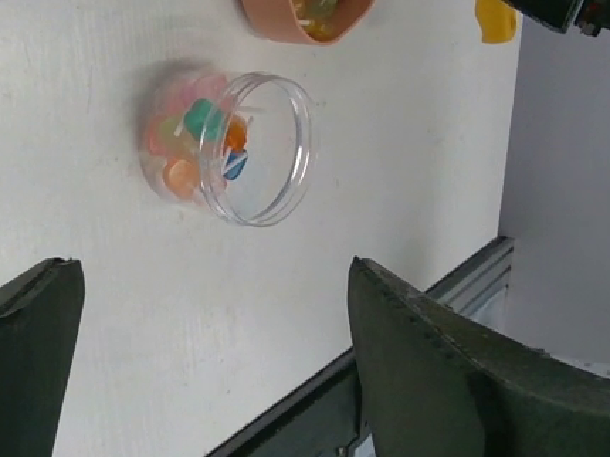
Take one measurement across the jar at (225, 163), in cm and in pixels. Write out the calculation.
True span ≈ 7.4 cm
Opposite edges: (218, 216), (238, 75)
Apparent span = sqrt((238 - 218)^2 + (216 - 75)^2) = 142 px
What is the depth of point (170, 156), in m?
0.33
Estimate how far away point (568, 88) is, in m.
0.77
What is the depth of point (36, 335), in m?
0.11
